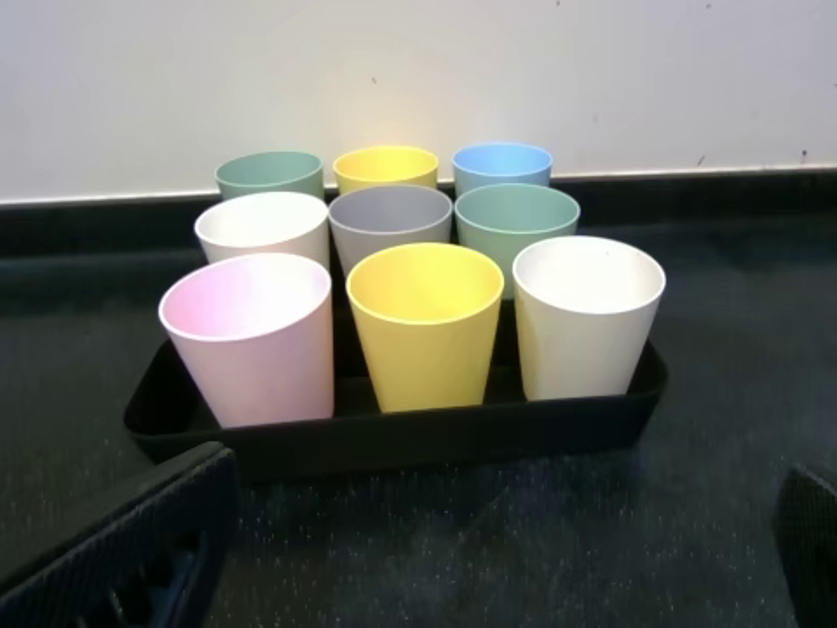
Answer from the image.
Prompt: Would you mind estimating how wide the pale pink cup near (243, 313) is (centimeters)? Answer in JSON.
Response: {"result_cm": 6.7}

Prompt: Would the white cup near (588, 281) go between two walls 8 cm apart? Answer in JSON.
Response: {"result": true}

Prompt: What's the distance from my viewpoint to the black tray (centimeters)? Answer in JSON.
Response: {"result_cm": 27.5}

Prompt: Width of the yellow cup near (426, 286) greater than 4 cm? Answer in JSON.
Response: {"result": true}

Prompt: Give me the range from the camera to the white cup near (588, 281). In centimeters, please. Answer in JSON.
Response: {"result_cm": 30.4}

